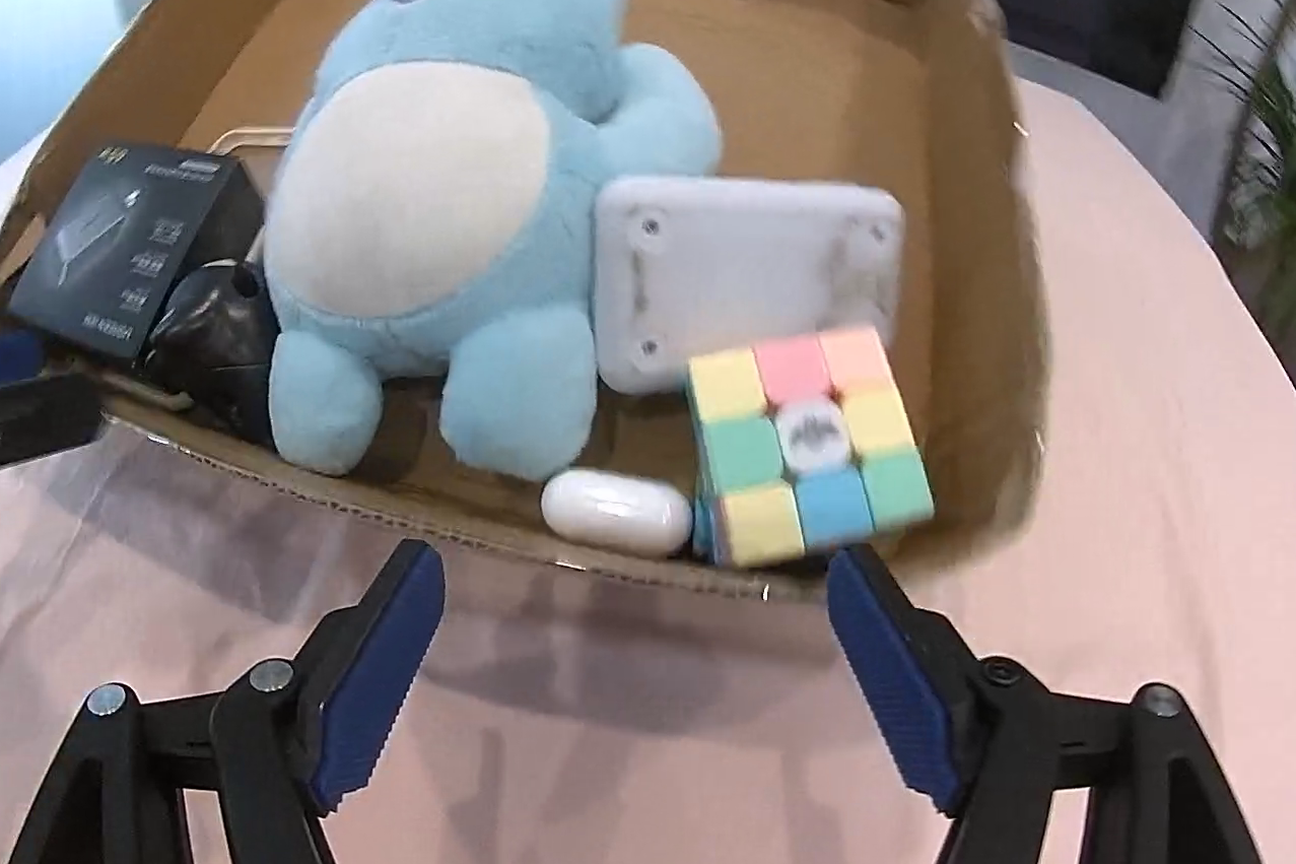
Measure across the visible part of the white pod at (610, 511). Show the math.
Physical size ≈ 4.2 cm
Opposite edges: (541, 497), (690, 527)
Size in pixels = √((690 - 541)² + (527 - 497)²) = 152 px
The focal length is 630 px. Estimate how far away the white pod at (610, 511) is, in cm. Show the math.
Depth = focal length × physical size / size in pixels = 630 × 4.2 / 152 = 17.4 cm
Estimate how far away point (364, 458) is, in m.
0.207
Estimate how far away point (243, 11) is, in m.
0.301
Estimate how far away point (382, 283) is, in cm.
17.5
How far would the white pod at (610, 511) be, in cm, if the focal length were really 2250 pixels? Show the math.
Depth = focal length × physical size / size in pixels = 2250 × 4.2 / 152 = 62.2 cm
